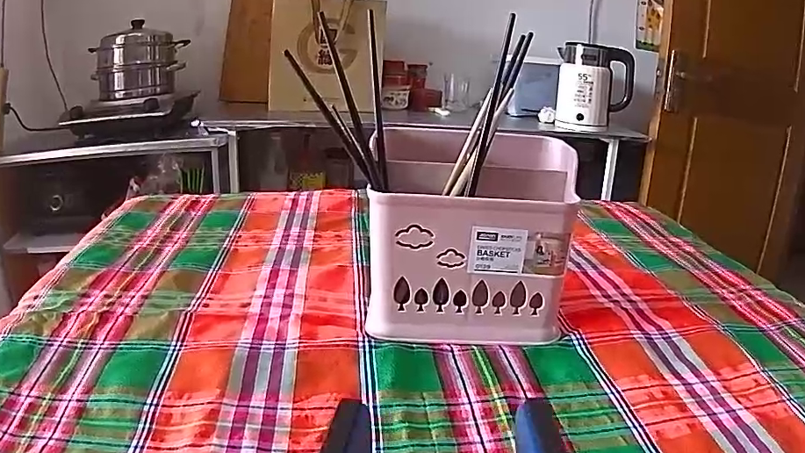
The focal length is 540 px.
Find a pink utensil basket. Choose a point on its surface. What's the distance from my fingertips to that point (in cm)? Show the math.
Where the fingertips would meet: at (446, 414), depth ≈ 13.1 cm
Pink utensil basket: at (465, 271), depth ≈ 37.7 cm
Forward = object depth - fingertip depth = 37.7 - 13.1 = 24.6 cm
Right of the fingertips ≈ 1.3 cm
Down from the fingertips ≈ -3.6 cm
Straight-line distance = √(forward² + right² + down²) = √(24.6² + 1.3² + (-3.6)²) = 24.9 cm
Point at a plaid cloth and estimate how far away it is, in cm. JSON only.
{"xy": [144, 398], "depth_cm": 29.1}
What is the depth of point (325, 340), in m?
0.371
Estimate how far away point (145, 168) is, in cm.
125.8
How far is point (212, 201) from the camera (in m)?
0.648
